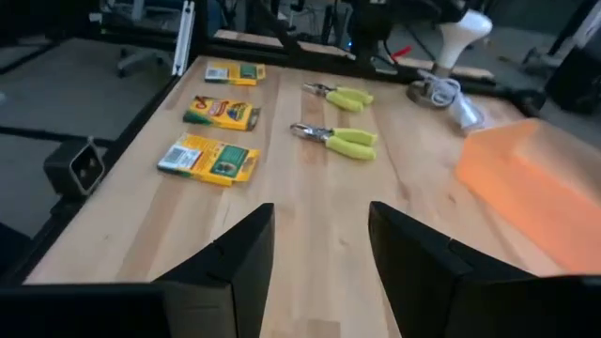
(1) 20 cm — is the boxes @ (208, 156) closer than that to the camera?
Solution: no
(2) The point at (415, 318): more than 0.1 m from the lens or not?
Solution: no
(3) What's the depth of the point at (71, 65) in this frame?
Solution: approx. 223.3 cm
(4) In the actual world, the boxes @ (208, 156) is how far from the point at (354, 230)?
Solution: approx. 20.6 cm
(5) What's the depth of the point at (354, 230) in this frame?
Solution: approx. 35.4 cm
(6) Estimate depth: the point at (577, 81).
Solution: approx. 272.9 cm
